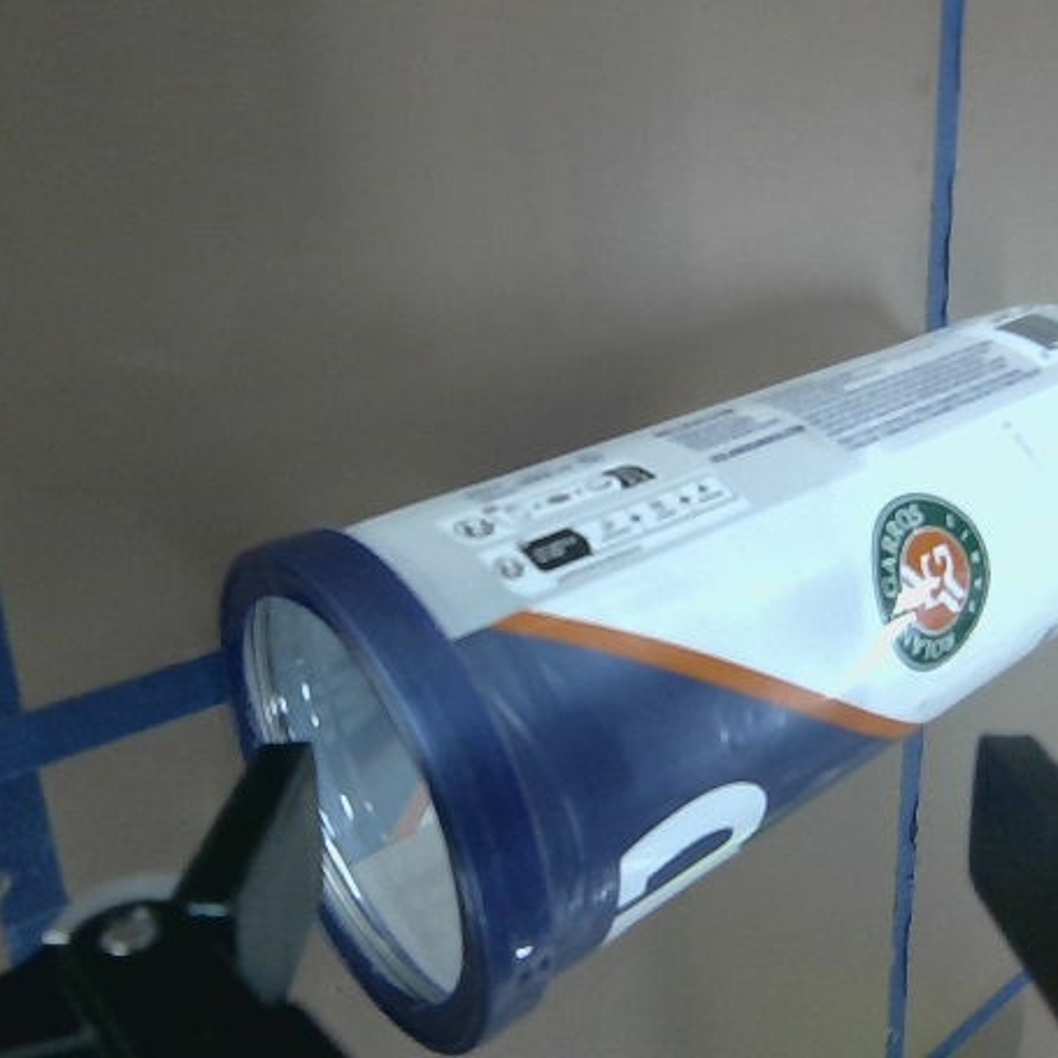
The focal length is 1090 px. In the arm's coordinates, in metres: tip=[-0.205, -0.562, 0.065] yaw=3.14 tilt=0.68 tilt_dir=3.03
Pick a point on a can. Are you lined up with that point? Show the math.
Can: at (563, 675)
Spot straight below the gripper: (643, 759)
Error right in the picture: about -0.017 m
Error up in the picture: about 0.020 m
Picture right, in the arm's axes = (cos(yaw), sin(yaw)) = (cos(3.14), sin(3.14)) = (-1.000, 0.002)
Picture up, in the arm's axes = (-sin(yaw), cos(yaw)) = (-0.002, -1.000)
Move = error right * picture right + error up * picture up = -0.017 * (-1.000, 0.002) + 0.020 * (-0.002, -1.000) = (0.017, -0.020) m
New position = tip + move = (-0.205, -0.562) + (0.017, -0.020) = (-0.188, -0.582) m
Distance to move = sqrt(0.017^2 + (-0.020)^2) = 0.026 m
Lined up (within 0.02 m)? 0.026 >= 0.02, so no
